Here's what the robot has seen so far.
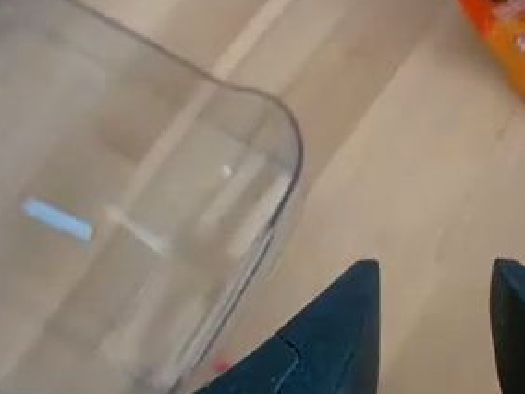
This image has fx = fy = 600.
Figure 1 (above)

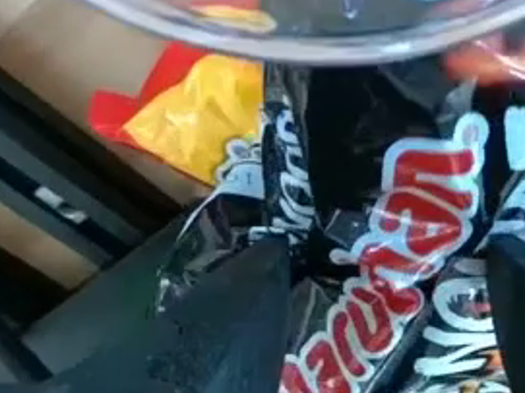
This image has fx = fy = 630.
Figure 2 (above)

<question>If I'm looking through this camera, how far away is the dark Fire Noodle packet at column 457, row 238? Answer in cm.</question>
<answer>10.0 cm</answer>
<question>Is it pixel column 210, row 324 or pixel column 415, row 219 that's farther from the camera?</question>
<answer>pixel column 415, row 219</answer>
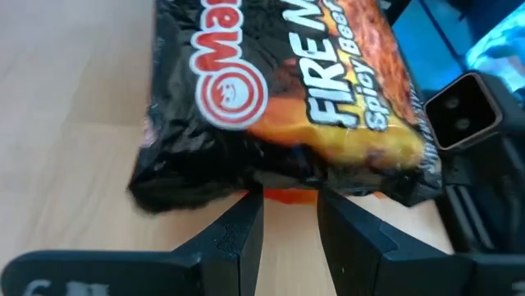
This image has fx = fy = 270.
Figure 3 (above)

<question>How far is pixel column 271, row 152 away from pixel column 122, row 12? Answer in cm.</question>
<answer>18.4 cm</answer>
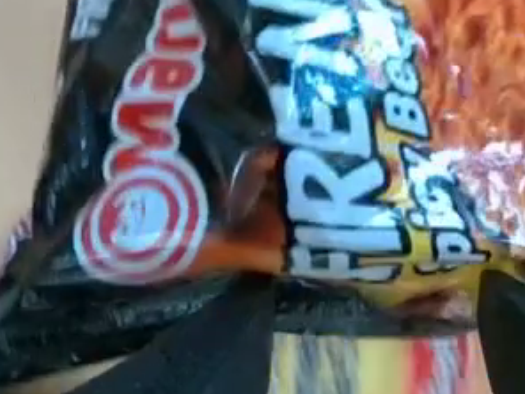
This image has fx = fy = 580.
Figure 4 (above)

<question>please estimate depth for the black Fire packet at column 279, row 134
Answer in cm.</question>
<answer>9.1 cm</answer>
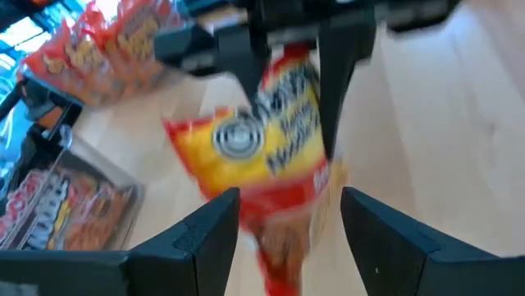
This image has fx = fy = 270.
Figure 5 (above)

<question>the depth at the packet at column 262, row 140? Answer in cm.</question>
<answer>12.6 cm</answer>
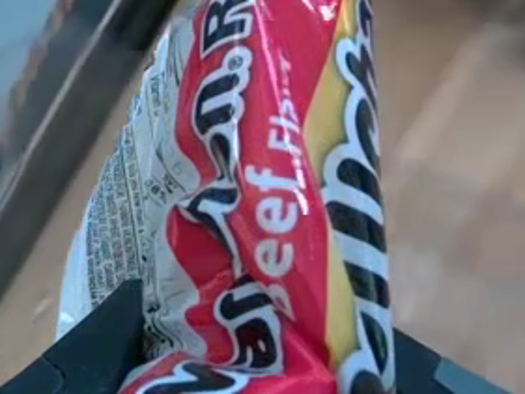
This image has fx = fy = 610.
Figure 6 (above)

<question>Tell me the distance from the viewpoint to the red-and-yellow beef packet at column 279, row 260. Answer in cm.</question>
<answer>6.9 cm</answer>
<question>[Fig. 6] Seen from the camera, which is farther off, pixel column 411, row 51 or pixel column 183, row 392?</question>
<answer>pixel column 411, row 51</answer>
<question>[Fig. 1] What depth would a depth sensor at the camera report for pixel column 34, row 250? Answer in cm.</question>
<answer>37.0 cm</answer>
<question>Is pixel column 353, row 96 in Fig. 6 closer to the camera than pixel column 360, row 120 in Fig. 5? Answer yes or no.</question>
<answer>yes</answer>
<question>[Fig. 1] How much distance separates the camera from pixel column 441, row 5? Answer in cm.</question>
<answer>35.9 cm</answer>
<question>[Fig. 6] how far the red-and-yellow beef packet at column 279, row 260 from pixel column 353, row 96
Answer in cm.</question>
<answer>2.6 cm</answer>
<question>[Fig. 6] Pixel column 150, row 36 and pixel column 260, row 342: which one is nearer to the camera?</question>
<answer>pixel column 260, row 342</answer>
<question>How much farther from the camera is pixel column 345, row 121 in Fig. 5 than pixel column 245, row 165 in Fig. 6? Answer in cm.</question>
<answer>19.0 cm</answer>
